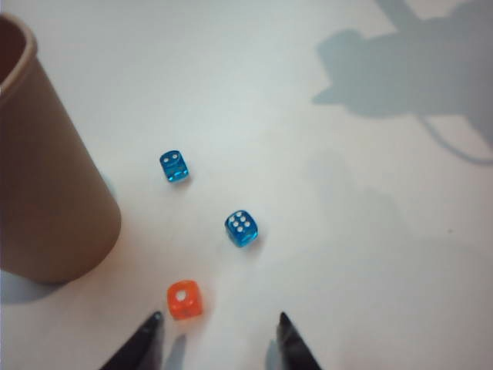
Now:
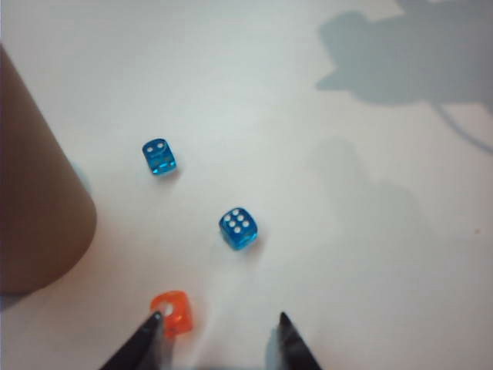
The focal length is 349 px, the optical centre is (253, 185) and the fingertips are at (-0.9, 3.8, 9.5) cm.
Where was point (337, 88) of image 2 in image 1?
[332, 102]
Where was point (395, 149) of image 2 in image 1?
[382, 159]
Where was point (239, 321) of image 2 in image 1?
[241, 308]
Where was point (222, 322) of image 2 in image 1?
[226, 310]
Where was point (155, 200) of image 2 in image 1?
[171, 203]
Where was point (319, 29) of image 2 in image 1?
[318, 48]
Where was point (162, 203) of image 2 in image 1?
[177, 207]
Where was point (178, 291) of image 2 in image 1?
[190, 280]
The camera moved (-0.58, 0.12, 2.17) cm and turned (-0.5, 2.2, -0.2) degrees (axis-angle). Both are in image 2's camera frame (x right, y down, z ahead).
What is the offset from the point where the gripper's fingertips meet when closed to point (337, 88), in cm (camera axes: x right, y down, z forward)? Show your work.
Match in image 1: (332, 102)
Lens distortion: small
Without the rotation = (332, 102) rotated by (0.5, -2.2, 0.2) degrees = (318, 100)
Shift in x = 318 − 337 = -19 px
Pixels from centre = 318 − 253 = 65 px
Depth = (focal length × move right − pixels from centre × move ahead) ÷ shift = (349 × (-0.58) − 65 × 2.17) ÷ (-19) = (-202.42 − 141.05) ÷ (-19) = -343.47 ÷ (-19) = 18.1 cm
Right of the camera = (x − centre x) × depth ÷ focal length = (337 − 253) × 18.1 ÷ 349 = 4.4 cm
Down from the camera = (y − centre y) × depth ÷ focal length = (88 − 185) × 18.1 ÷ 349 = -5.0 cm
Offset = (right, down, depth) − fingertips = (4.4, -5.0, 18.1) − (-0.9, 3.8, 9.5) = (5.3, -8.8, 8.6) cm
Between the fingers? no
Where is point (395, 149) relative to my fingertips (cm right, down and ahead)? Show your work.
Match in image 1: (382, 159)
Lens distortion: small
Without the rotation = (382, 159) rotated by (0.5, -2.2, 0.2) degrees = (367, 157)
Shift in x = 367 − 395 = -28 px
Pixels from centre = 367 − 253 = 114 px
Depth = (focal length × move right − pixels from centre × move ahead) ÷ shift = (349 × (-0.58) − 114 × 2.17) ÷ (-28) = (-202.42 − 247.38) ÷ (-28) = -449.8 ÷ (-28) = 16.1 cm
Right of the camera = (x − centre x) × depth ÷ focal length = (395 − 253) × 16.1 ÷ 349 = 6.6 cm
Down from the camera = (y − centre y) × depth ÷ focal length = (149 − 185) × 16.1 ÷ 349 = -1.7 cm
Offset = (right, down, depth) − fingertips = (6.6, -1.7, 16.1) − (-0.9, 3.8, 9.5) = (7.5, -5.5, 6.6) cm
Between the fingers? no
